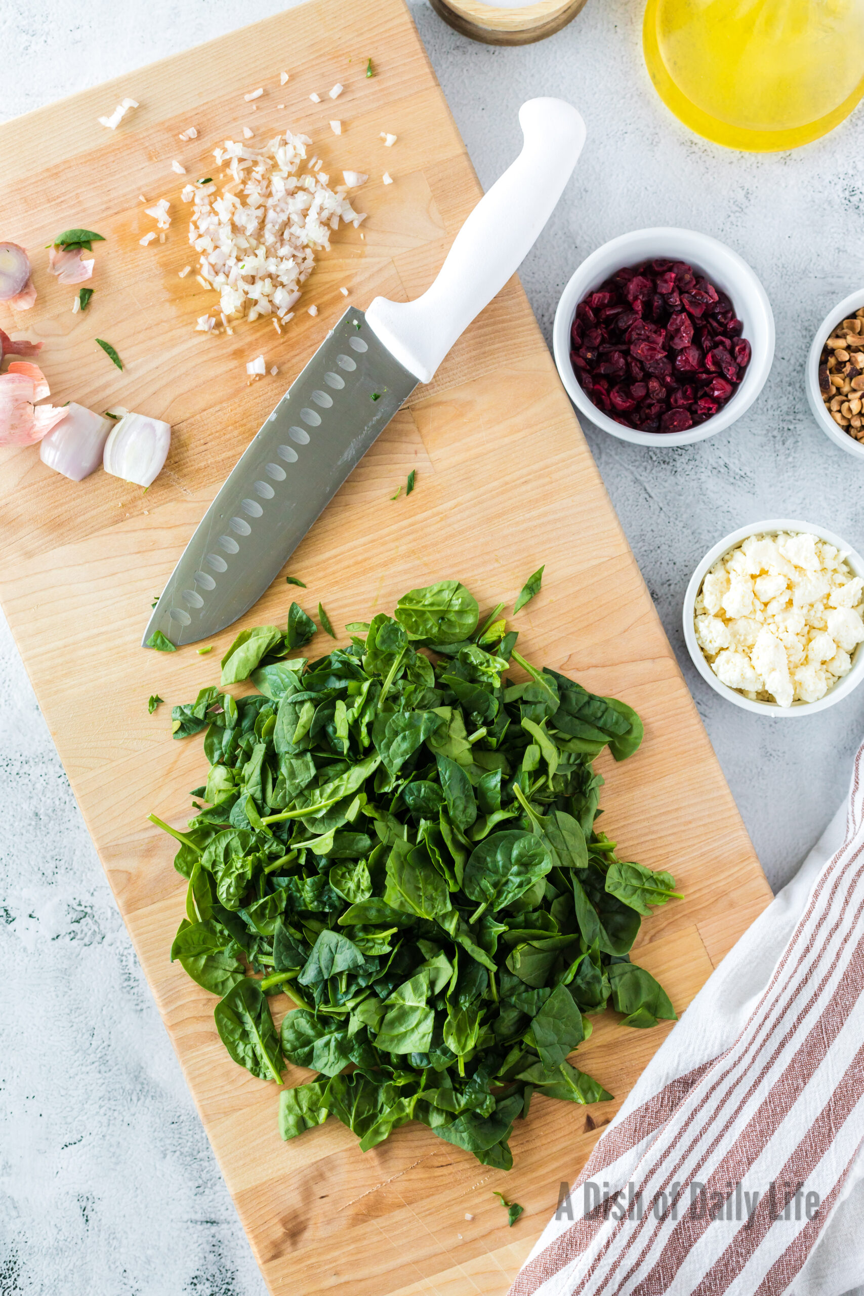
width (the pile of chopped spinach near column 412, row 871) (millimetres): 239
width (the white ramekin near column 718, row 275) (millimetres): 103
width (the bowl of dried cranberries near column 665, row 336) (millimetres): 104
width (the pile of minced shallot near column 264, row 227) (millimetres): 70
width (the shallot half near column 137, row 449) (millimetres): 31
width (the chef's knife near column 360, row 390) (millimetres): 45
